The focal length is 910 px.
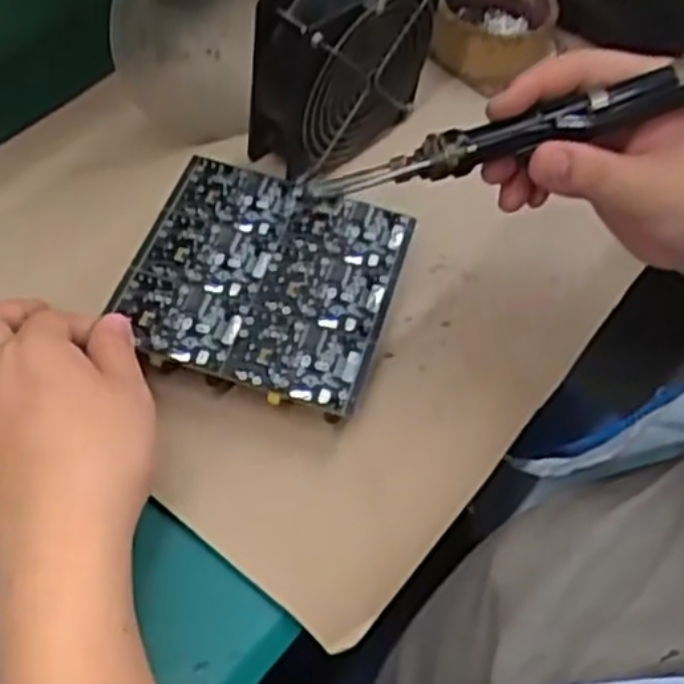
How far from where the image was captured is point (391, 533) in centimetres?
45.1

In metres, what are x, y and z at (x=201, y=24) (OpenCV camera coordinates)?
(-0.090, -0.204, 0.576)

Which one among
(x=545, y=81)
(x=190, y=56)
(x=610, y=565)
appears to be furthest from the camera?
(x=190, y=56)

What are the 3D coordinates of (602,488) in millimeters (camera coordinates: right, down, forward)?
(129, 72, 466)

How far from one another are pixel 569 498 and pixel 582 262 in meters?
0.162

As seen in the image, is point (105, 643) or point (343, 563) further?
point (343, 563)

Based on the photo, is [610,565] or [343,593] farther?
[343,593]

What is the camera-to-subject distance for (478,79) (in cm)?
63.2

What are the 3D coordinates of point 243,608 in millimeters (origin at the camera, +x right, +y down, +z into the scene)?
(-45, 120, 412)

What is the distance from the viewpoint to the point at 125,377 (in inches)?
15.95

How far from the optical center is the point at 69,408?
370 millimetres

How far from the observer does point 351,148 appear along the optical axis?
57.0cm

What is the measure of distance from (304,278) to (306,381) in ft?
0.214

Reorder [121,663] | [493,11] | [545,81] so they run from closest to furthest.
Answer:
[121,663]
[545,81]
[493,11]

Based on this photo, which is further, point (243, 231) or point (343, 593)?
point (243, 231)

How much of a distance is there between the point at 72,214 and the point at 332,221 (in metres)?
0.168

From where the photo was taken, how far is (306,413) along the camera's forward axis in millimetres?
467

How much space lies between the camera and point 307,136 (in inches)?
20.68

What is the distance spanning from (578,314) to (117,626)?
33.6cm

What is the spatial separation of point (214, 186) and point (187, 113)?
0.246 feet

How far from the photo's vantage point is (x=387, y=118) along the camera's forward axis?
0.593 m

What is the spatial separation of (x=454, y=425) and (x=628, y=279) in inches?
6.35

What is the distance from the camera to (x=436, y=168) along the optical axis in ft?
1.412
